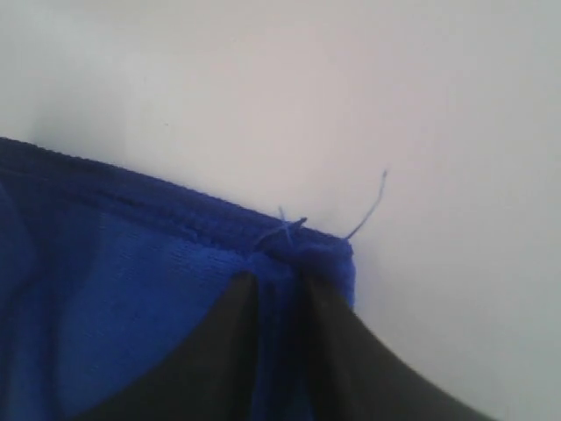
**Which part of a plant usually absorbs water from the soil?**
The roots usually absorb water from the soil.

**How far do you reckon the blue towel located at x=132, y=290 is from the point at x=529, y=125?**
125 millimeters.

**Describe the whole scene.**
A piece of dark blue fabric with a thick folded or hemmed edge is seen close up against a plain, pale surface. A few loose threads stick out near its corner. A blurry dark shape covers part of the bottom of the view.

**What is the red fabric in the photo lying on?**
The fabric is blue, not red; it's on a pale surface.

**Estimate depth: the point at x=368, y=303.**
122 millimeters.

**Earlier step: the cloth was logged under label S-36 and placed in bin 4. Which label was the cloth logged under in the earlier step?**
The cloth was logged under label S-36.

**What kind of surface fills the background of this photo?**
The background is a plain, pale, whitish surface.

